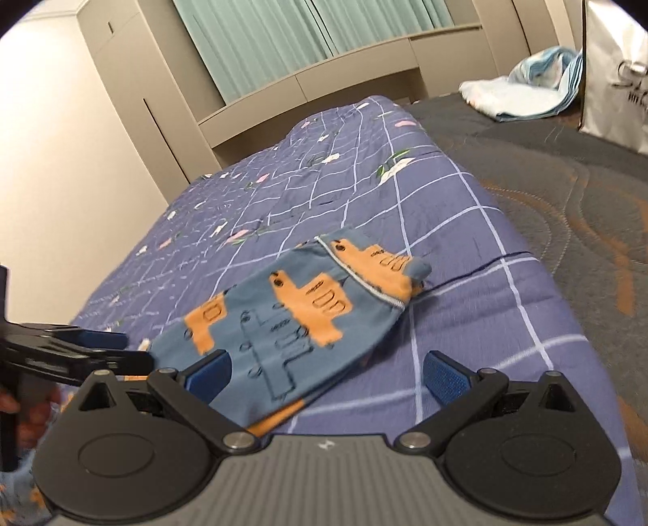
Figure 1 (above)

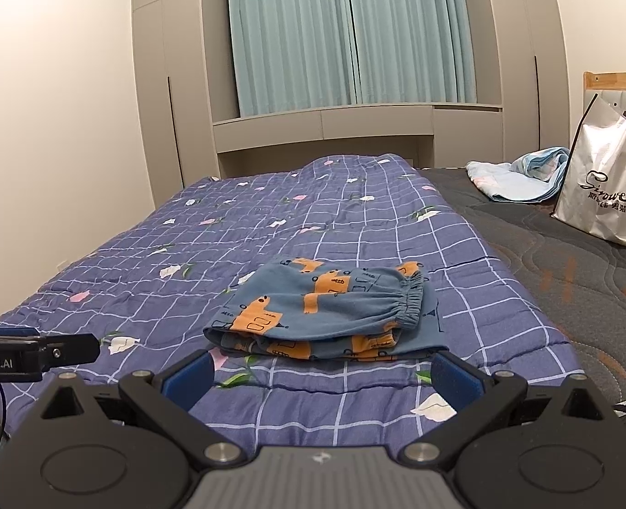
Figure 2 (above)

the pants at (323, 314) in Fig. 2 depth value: 337 mm.
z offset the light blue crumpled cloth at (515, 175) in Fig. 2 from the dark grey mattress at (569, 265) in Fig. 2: 569 mm.
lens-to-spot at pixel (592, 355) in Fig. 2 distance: 279 mm.
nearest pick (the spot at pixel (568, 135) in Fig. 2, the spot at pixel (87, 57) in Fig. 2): The spot at pixel (87, 57) in Fig. 2.
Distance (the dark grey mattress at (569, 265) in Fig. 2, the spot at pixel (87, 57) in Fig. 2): 2341 mm.
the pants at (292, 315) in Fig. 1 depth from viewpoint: 210 mm.
